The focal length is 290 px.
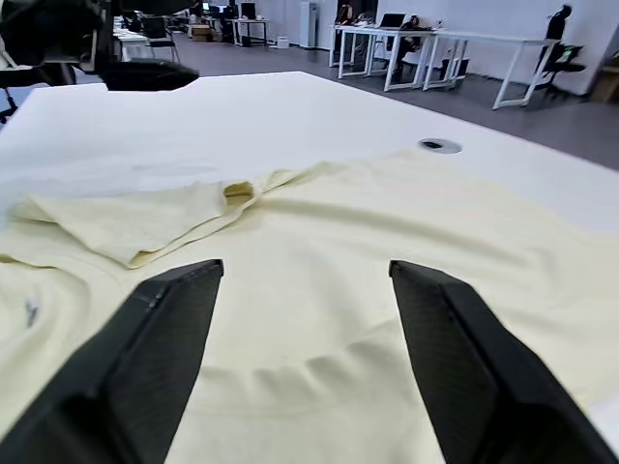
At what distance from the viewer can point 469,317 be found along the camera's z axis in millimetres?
62

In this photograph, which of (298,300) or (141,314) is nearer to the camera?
(141,314)

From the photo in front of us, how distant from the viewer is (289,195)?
291 mm

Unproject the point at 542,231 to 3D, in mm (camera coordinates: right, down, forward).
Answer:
(206, -15, 259)

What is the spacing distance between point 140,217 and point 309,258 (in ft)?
0.481

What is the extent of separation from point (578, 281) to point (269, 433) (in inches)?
9.21

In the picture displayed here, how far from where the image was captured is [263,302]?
0.609 ft

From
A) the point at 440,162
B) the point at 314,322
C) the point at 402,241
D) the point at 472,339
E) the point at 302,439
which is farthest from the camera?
the point at 440,162

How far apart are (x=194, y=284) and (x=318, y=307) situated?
0.370ft

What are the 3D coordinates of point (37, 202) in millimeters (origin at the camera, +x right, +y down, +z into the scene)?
(-222, -37, 239)

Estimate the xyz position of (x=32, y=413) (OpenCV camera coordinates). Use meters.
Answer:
(-0.043, 0.026, 0.045)

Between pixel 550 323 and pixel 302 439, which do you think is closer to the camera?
pixel 302 439

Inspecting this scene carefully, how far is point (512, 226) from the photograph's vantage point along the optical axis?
10.43 inches

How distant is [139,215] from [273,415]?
0.203m

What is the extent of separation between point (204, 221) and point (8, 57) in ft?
0.651

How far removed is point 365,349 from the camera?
157mm

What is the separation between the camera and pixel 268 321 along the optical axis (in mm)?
173

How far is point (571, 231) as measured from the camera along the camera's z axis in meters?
0.261

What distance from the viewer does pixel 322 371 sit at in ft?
0.480

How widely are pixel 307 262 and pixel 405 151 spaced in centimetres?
27.4

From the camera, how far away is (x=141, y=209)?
25.5cm

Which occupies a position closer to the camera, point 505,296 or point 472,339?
point 472,339

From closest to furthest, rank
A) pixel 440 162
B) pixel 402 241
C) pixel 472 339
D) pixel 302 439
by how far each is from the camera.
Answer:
pixel 472 339, pixel 302 439, pixel 402 241, pixel 440 162
